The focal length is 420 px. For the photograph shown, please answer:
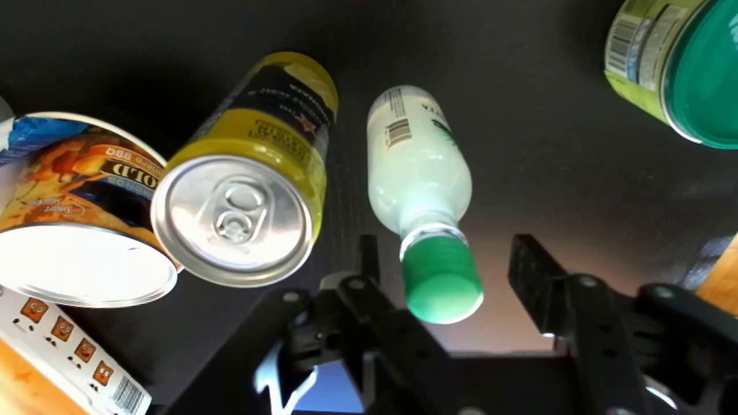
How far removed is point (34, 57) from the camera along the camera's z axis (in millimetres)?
254

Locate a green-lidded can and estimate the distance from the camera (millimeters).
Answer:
(663, 69), 197 millimeters

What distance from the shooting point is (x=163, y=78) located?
262 millimetres

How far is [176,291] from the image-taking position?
0.360 meters

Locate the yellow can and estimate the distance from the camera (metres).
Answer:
(242, 190), 0.148 metres

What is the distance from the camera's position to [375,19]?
244mm

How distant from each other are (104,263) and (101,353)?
21.9 cm

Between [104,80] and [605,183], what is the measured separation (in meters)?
0.343

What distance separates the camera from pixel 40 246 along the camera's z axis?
0.205m

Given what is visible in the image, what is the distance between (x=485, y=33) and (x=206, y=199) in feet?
0.623

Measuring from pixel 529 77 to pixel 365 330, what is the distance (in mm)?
224

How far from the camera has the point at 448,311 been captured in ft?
0.453

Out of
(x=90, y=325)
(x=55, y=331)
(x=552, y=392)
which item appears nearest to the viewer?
(x=552, y=392)

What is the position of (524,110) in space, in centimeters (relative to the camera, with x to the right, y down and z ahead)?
(10.0, -6.6, 27.6)

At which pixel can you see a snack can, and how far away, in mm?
[81, 208], 202 mm

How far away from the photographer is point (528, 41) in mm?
252

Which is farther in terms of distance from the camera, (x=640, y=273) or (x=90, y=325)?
(x=90, y=325)

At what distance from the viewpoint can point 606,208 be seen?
319mm

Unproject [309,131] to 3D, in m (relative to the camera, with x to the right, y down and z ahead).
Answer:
(-0.027, -0.034, 0.184)

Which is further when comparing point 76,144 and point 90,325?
point 90,325
